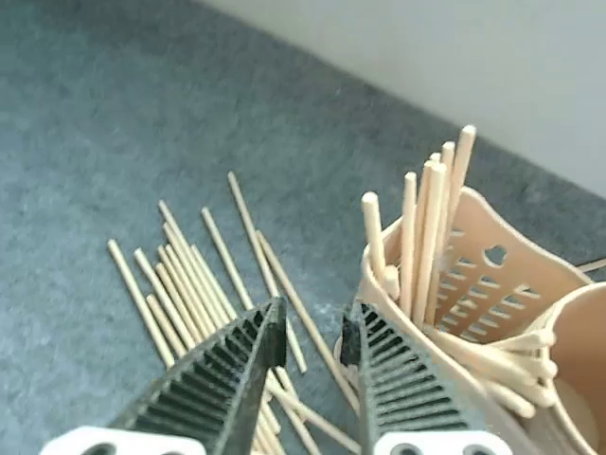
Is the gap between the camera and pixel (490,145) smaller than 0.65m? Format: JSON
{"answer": true}
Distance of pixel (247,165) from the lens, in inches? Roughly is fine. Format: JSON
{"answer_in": 16}
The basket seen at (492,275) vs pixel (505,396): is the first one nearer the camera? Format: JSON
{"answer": false}
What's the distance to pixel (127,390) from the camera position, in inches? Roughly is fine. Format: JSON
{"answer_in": 12}
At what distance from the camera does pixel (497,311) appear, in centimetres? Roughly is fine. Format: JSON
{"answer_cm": 24}
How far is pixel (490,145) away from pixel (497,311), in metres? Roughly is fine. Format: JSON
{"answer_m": 0.26}
